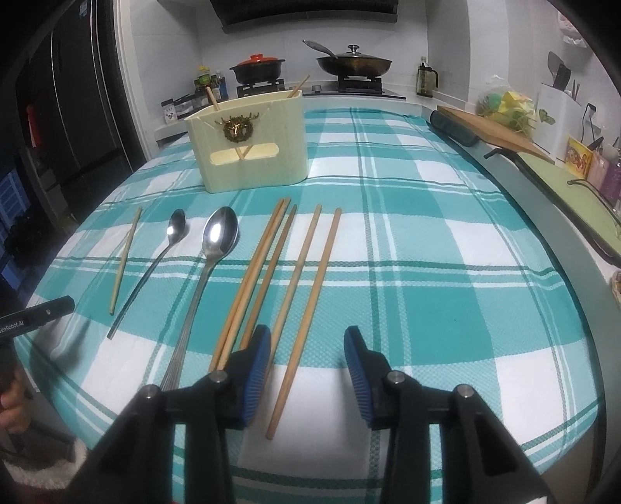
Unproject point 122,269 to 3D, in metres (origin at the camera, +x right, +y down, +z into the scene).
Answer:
(-0.231, 0.002, 0.235)

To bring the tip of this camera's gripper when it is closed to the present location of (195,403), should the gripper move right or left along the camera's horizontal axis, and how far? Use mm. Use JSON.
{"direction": "left", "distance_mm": 37}

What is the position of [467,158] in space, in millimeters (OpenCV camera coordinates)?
(350, -239, 391)

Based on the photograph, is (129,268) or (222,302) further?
(129,268)

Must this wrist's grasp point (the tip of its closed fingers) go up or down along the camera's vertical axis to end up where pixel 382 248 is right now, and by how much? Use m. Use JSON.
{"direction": "up", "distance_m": 0.055}

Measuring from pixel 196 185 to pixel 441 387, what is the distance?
1.421ft

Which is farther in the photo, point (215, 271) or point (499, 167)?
point (499, 167)

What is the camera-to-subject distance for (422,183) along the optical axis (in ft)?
1.02

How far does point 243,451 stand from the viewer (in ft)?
0.36

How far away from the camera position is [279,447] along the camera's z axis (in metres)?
0.11

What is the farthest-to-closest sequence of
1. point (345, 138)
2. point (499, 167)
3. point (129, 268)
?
point (345, 138) > point (499, 167) > point (129, 268)

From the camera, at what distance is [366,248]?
0.23m

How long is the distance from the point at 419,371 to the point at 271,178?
0.29 metres

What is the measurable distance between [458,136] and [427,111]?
25.3 centimetres

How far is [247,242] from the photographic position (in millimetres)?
245

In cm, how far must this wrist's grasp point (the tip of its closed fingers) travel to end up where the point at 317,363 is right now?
3.7

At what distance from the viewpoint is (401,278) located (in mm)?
197

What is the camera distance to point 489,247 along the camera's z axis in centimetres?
21.1

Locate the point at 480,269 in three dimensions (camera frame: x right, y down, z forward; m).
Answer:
(0.174, 0.001, 0.192)

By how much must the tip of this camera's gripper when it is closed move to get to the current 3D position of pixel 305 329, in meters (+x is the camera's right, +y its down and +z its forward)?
(-0.002, 0.009, 0.042)

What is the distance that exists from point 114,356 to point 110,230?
10.79 inches

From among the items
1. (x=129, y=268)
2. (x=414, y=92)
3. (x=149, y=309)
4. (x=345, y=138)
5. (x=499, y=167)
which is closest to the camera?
(x=149, y=309)

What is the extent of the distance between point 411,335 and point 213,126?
320 millimetres

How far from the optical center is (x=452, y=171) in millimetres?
340

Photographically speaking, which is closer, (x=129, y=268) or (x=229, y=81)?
(x=129, y=268)

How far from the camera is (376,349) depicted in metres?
0.16
